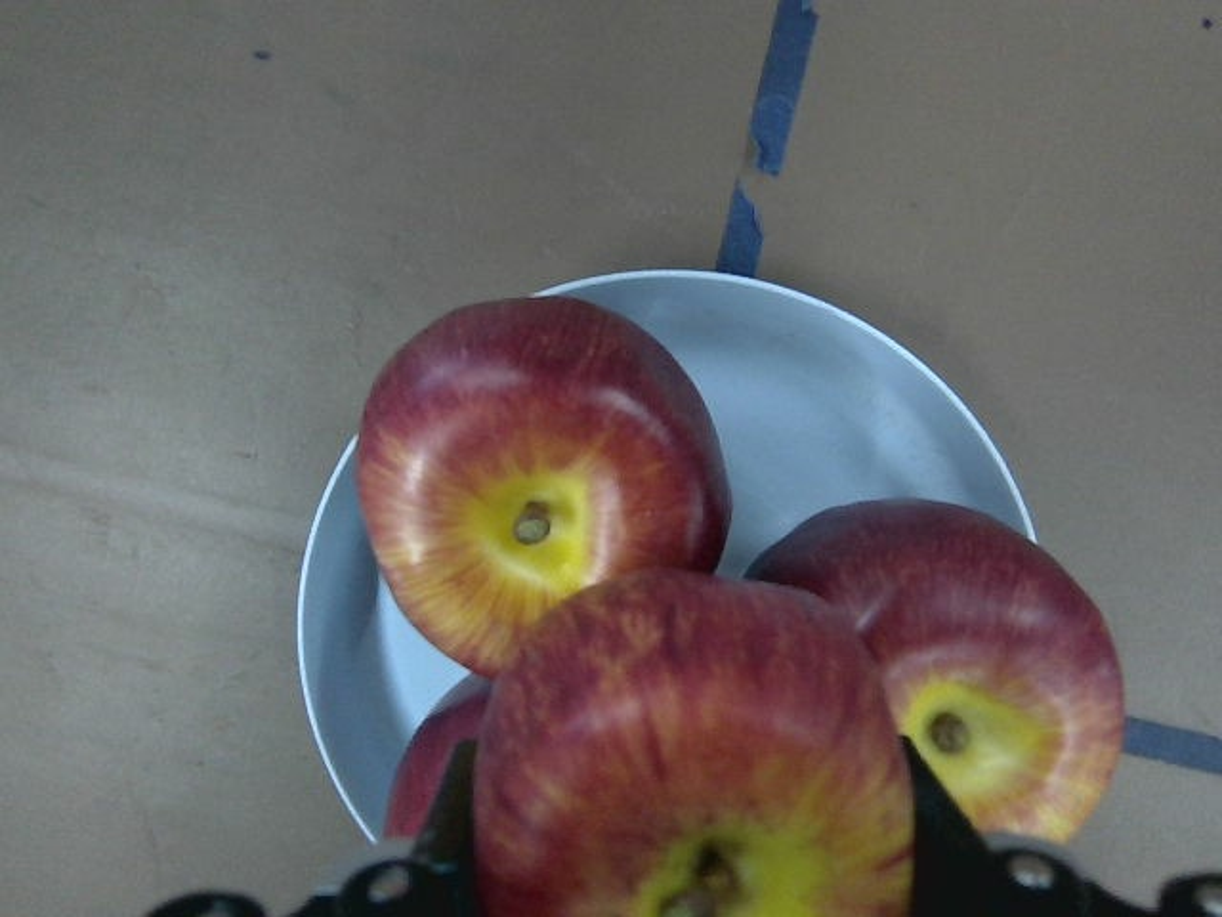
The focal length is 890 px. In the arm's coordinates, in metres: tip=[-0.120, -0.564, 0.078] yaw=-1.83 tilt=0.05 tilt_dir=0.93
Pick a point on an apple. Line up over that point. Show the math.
Apple: at (690, 755)
Spot straight below the gripper: (675, 655)
Gap right in the picture ≈ 0.001 m
Gap up in the picture ≈ 0.025 m, after correcting for the viewing angle (in raw pixels, the point is below the landing spot)
Picture right, in the arm's axes = (cos(yaw), sin(yaw)) = (cos(-1.83), sin(-1.83)) = (-0.256, -0.967)
Picture up, in the arm's axes = (-sin(yaw), cos(yaw)) = (0.967, -0.256)
Move = gap right × picture right + gap up × picture up = 0.001 × (-0.256, -0.967) + 0.025 × (0.967, -0.256) = (0.024, -0.007) m
Target = tip + move = (-0.120, -0.564) + (0.024, -0.007) = (-0.096, -0.571) m
Distance to move = √(0.024² + (-0.007)²) = 0.025 m
Already lined up (within 0.02 m)? 0.025 ≥ 0.02, so no
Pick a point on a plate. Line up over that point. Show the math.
Plate: at (829, 415)
Spot straight below the gripper: (675, 655)
Gap right in the picture ≈ 0.038 m
Gap up in the picture ≈ 0.064 m
Picture right, in the arm's axes = (cos(yaw), sin(yaw)) = (cos(-1.83), sin(-1.83)) = (-0.256, -0.967)
Picture up, in the arm's axes = (-sin(yaw), cos(yaw)) = (0.967, -0.256)
Move = gap right × picture right + gap up × picture up = 0.038 × (-0.256, -0.967) + 0.064 × (0.967, -0.256) = (0.052, -0.053) m
Target = tip + move = (-0.120, -0.564) + (0.052, -0.053) = (-0.068, -0.617) m
Distance to move = √(0.052² + (-0.053)²) = 0.074 m
Already lined up (within 0.02 m)? 0.074 ≥ 0.02, so no
